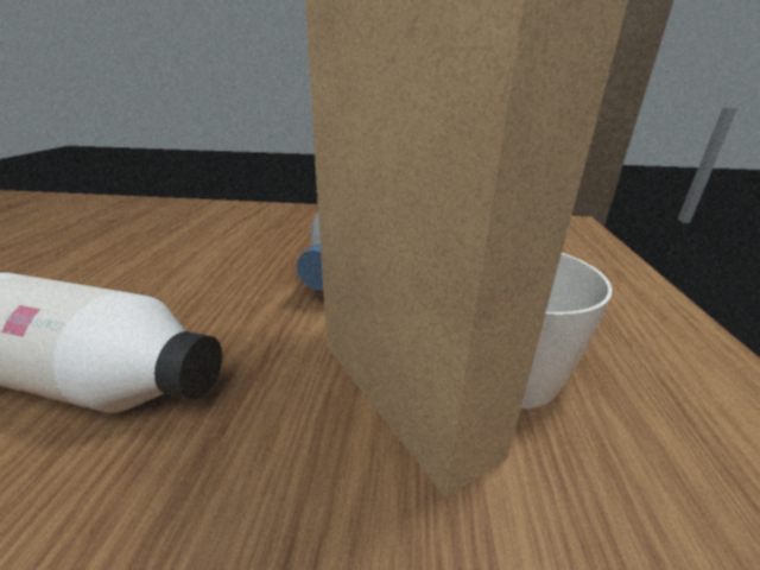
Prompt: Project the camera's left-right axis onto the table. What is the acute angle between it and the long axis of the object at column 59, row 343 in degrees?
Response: 15

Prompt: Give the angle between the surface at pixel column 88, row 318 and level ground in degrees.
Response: 22

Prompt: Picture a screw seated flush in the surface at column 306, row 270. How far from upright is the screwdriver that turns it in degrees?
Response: 90

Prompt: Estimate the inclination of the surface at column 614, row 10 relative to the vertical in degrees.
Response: 0

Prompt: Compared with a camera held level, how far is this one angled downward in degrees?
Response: 29

